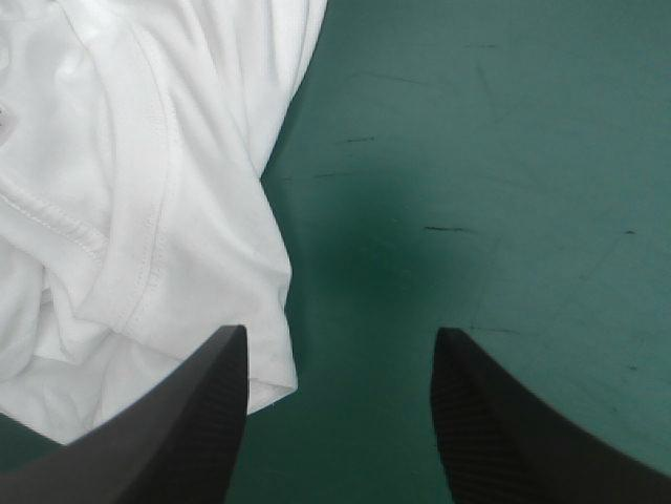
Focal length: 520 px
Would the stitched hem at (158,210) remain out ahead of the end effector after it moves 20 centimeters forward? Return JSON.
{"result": false}

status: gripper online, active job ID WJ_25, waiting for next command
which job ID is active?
WJ_25

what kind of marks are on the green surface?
It has scattered thin, dark streaks that look like scratches or scuffs.

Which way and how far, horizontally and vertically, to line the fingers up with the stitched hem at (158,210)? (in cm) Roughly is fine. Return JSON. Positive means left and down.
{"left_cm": 7, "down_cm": -1}

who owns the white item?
I can't tell from the photo who owns it.

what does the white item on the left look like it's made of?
It looks like soft fabric.

